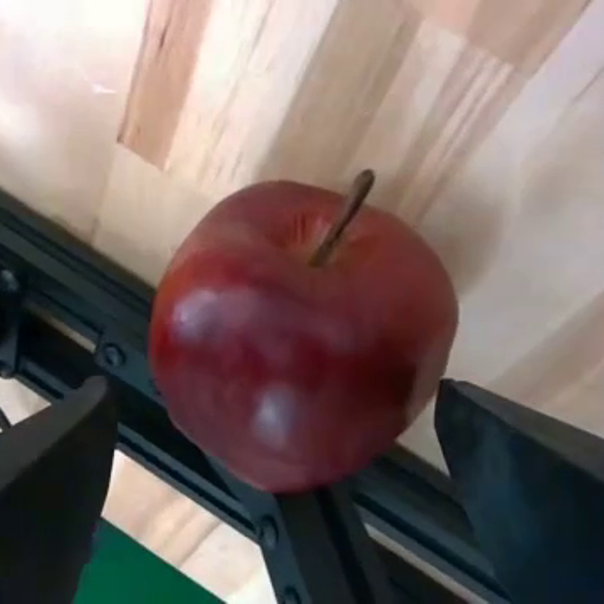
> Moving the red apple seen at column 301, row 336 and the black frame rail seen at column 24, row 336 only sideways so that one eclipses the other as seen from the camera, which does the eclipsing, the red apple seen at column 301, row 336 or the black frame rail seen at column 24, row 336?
The red apple.
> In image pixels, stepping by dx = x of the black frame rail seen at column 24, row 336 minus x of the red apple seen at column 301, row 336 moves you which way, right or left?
Left.
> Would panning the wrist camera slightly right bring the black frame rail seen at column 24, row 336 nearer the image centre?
No.
